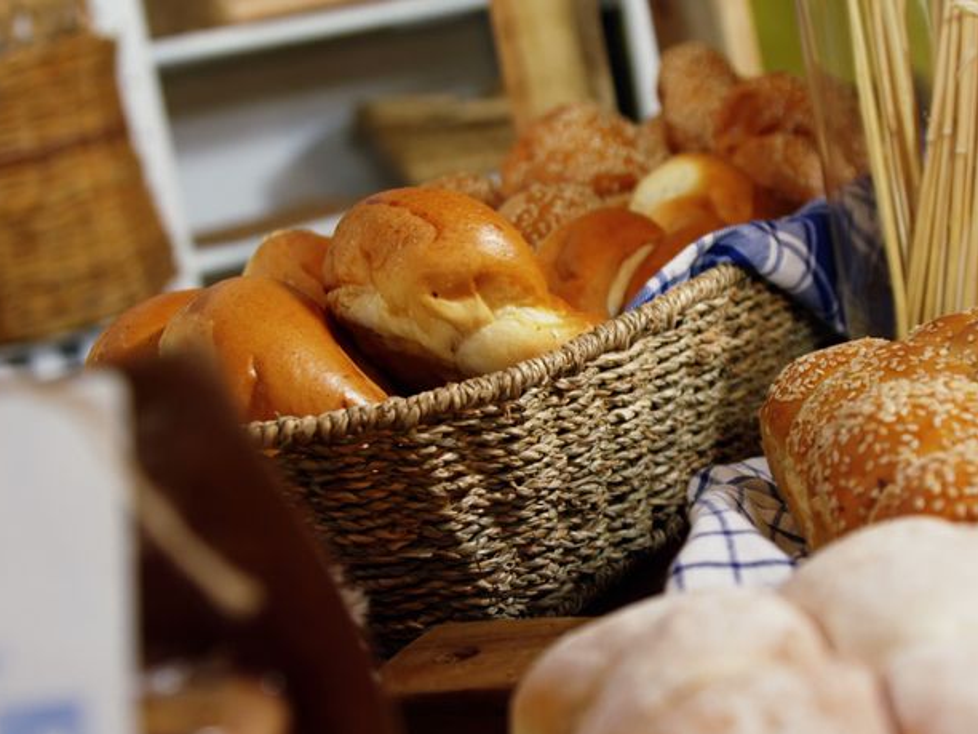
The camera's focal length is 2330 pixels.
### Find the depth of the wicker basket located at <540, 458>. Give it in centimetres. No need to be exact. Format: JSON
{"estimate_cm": 111}

